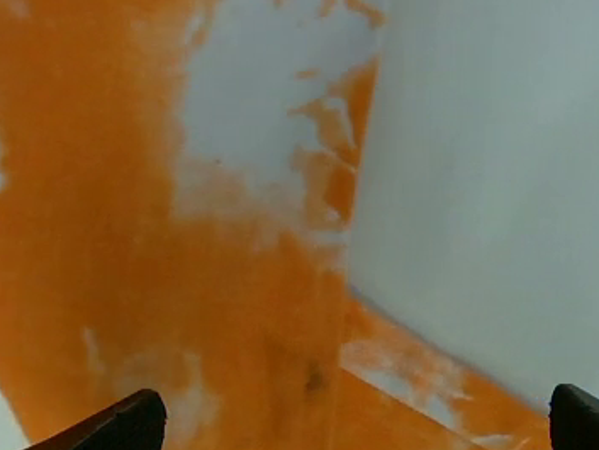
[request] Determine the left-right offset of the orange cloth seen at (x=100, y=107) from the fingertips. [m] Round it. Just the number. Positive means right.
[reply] -0.06
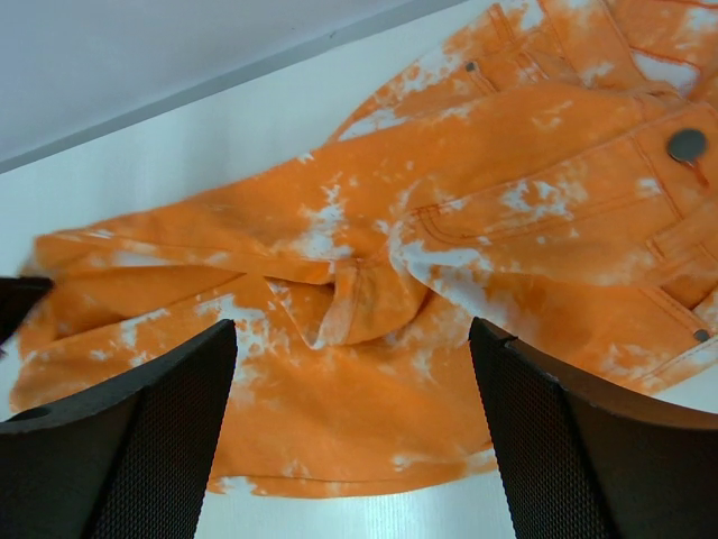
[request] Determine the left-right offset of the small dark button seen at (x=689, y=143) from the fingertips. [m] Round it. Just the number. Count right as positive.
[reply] +0.20
